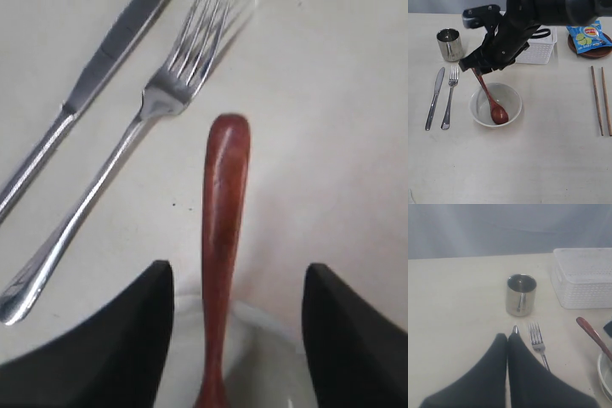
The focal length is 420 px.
(1) In terms of distance to the camera, which is greater: the surface at (277, 67) or the spoon at (225, 186)?
Solution: The surface at (277, 67).
(2) ok so the surface at (106, 312) and the surface at (9, 279), which one is further away from the camera in this shot
Solution: The surface at (9, 279).
(3) What distance is the surface at (97, 362) from the camera at?
Solution: 6.8 cm.
(4) Please tell me the depth of the surface at (181, 49) as seen from the camera.
Solution: 22.6 cm.
(5) how far is it the spoon at (225, 186) to the surface at (9, 279)
Solution: 16.3 cm.
(6) Estimate how far from the lens the surface at (128, 144) is.
Solution: 23.1 cm.
(7) How far does the surface at (300, 39) lie from the point of view of this shot?
Solution: 21.2 cm.
(8) In three-dimensional space, how far apart are the surface at (128, 144) and the surface at (106, 312)?
Solution: 15.6 cm.
